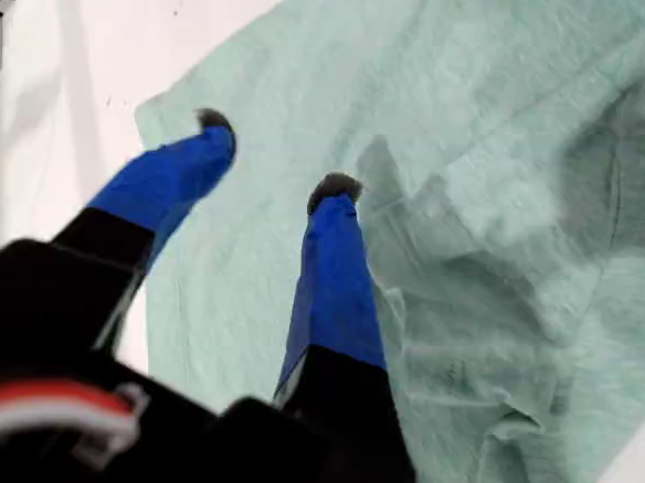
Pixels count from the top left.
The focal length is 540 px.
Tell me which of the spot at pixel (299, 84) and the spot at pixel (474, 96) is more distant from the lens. the spot at pixel (299, 84)
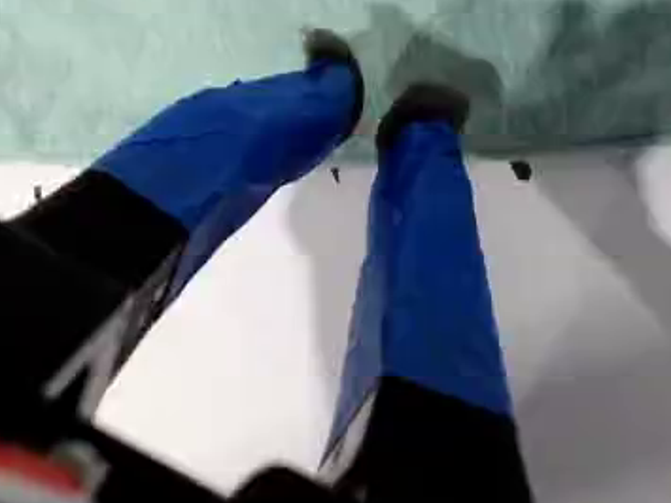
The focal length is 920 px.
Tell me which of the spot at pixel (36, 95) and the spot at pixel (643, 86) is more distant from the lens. the spot at pixel (36, 95)
